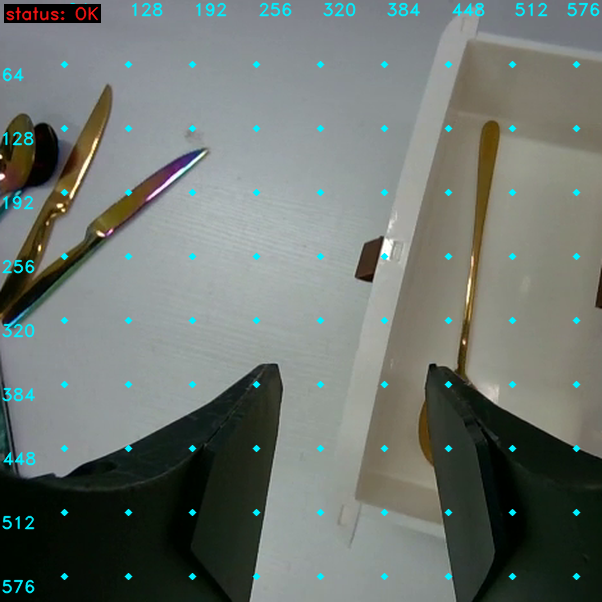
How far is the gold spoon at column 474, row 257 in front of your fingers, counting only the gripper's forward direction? approximately 14cm
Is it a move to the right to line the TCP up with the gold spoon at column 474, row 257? yep
